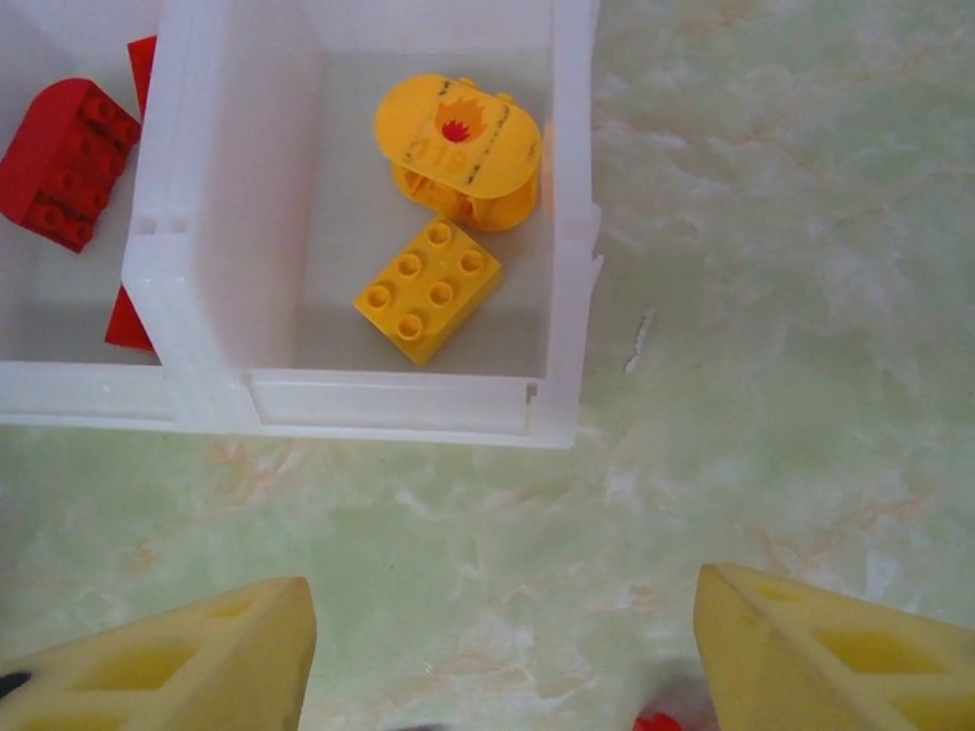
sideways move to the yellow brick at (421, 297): Left 2.8 centimetres
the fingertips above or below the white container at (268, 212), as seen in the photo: Below
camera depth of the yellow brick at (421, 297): 21.6 centimetres
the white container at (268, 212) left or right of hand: Left
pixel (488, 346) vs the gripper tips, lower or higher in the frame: Higher
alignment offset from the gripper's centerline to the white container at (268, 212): Left 8.1 centimetres; up 3.4 centimetres
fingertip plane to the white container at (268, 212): 14.3 centimetres
